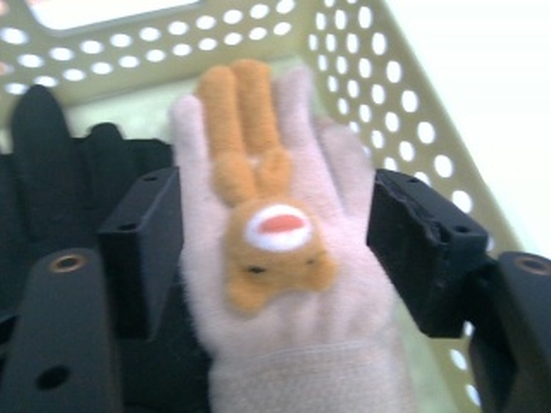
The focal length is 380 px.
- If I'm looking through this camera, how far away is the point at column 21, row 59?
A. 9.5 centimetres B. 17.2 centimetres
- B
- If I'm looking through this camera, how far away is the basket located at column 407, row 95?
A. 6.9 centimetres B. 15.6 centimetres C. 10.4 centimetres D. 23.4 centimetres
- B
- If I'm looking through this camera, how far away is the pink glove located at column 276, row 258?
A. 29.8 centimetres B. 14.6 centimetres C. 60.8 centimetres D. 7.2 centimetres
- B
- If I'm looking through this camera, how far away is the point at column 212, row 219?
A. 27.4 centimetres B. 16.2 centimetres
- B
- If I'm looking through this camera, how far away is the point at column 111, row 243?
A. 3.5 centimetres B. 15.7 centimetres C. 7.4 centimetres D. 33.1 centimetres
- C
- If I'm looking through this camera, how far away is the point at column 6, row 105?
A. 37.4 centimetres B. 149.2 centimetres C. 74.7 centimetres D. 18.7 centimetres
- D
